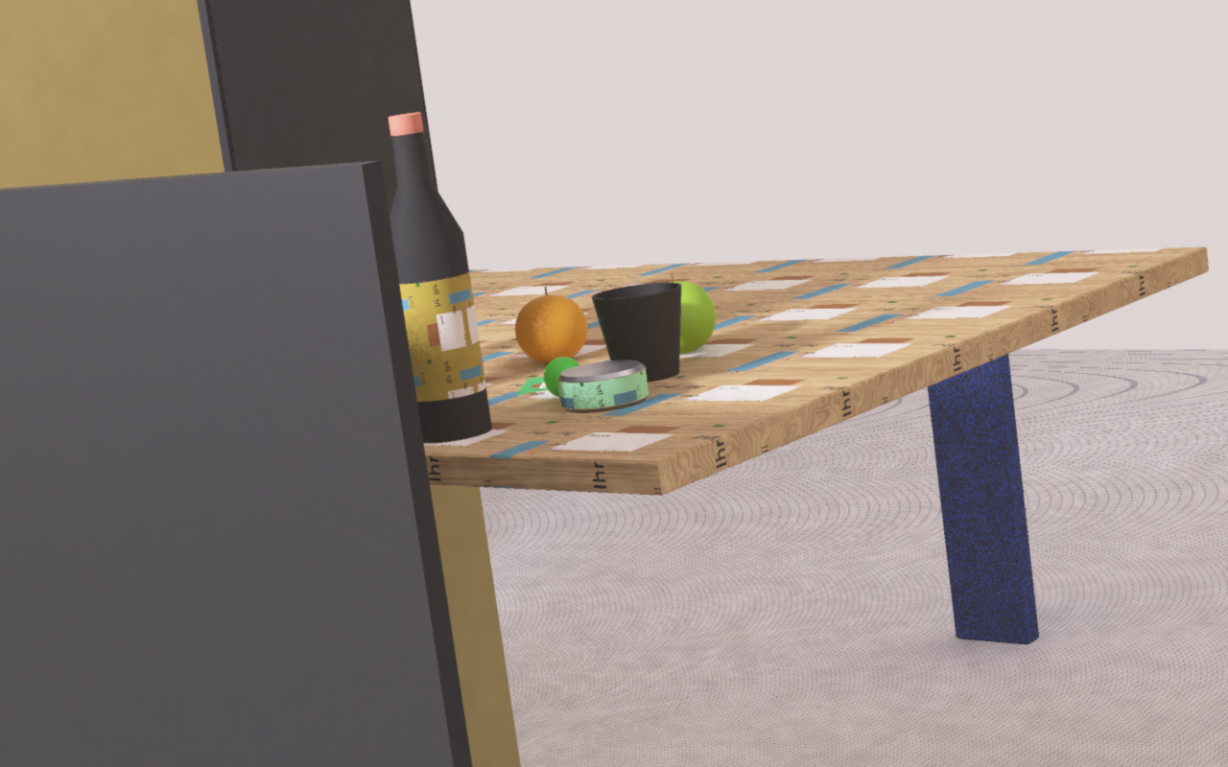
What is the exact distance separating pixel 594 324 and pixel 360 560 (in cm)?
103.7

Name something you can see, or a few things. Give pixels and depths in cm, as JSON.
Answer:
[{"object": "cup", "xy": [643, 326], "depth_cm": 240.3}, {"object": "can", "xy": [602, 386], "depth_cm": 228.9}]

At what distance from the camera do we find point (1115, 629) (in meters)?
4.424

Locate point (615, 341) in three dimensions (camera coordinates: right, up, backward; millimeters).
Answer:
(1, 41, -2419)

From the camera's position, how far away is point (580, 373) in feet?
7.596

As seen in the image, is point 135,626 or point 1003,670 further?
point 1003,670

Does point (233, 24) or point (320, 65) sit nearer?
point (233, 24)

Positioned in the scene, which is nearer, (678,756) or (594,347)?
(594,347)

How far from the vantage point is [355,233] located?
177.9cm

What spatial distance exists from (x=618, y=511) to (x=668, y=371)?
137.75 inches

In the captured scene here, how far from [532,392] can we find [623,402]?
0.588ft

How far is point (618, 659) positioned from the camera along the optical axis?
4666 millimetres

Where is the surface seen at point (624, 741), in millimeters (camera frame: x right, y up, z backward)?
(17, -613, -4171)

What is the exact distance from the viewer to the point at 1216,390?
6.357 m

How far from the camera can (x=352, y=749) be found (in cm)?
190.7

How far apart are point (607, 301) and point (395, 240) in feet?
0.873

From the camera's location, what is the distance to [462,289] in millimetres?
2243

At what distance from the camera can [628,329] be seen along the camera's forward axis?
2405mm
